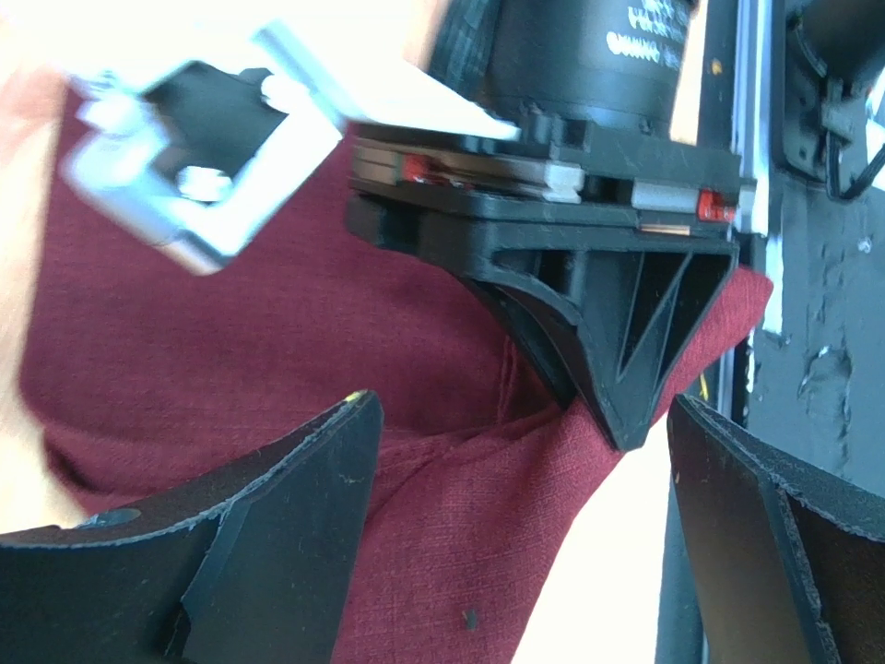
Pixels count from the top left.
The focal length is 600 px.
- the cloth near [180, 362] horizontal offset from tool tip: Left 4.4 in.
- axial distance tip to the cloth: 1.4 in.
